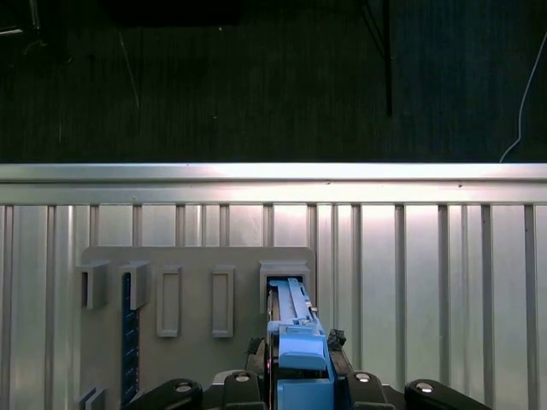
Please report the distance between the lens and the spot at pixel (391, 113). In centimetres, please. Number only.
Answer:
113.3
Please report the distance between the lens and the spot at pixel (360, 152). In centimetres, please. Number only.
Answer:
112.7
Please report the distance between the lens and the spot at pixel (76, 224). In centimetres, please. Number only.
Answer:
30.4
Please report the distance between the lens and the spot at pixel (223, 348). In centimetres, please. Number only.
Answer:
29.0
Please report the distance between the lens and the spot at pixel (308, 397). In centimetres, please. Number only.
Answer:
12.1
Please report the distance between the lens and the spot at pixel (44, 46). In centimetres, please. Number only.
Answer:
105.5
